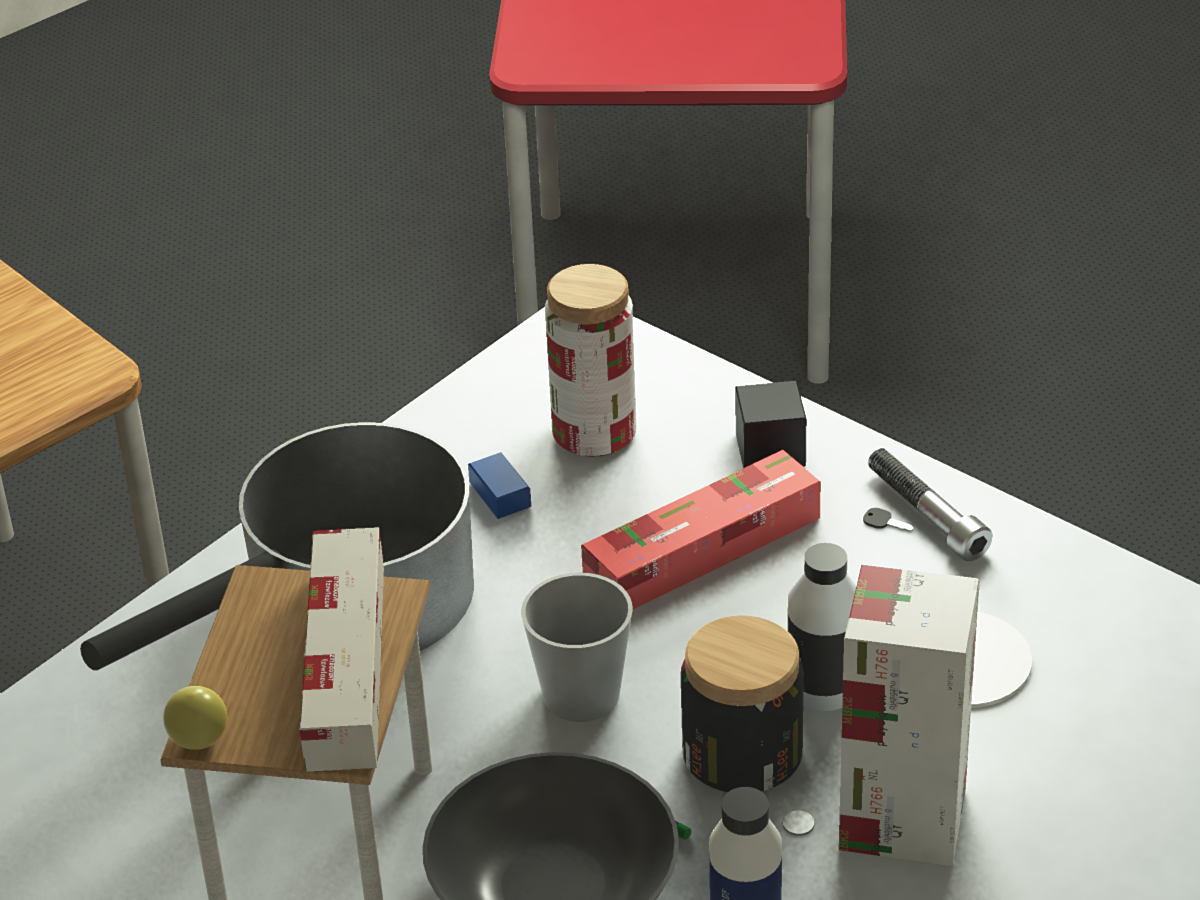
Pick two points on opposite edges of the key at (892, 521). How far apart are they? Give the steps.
Actual size ≈ 3.7 cm
Endpoints: (864, 514), (911, 526)
Size in pixels = sqrt((911 - 864)^2 + (526 - 514)^2) = 49 px
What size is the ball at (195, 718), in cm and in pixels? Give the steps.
Actual size ≈ 3.9 cm
Endpoints: (195, 686), (195, 749)
Size in pixels = 749 - 686 = 63 px
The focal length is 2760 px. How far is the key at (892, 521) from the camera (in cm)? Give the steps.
Distance = focal length * actual size / size in pixels = 2760 * 3.7 / 49 = 208.4 cm
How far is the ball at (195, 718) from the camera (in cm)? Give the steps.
Distance = focal length * actual size / size in pixels = 2760 * 3.9 / 63 = 170.9 cm
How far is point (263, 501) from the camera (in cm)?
208.1
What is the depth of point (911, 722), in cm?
178.0
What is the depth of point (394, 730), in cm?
197.6
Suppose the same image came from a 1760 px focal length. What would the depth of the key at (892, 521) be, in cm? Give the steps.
Distance = focal length * actual size / size in pixels = 1760 * 3.7 / 49 = 132.9 cm
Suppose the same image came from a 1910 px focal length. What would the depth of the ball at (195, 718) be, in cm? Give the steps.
Distance = focal length * actual size / size in pixels = 1910 * 3.9 / 63 = 118.2 cm
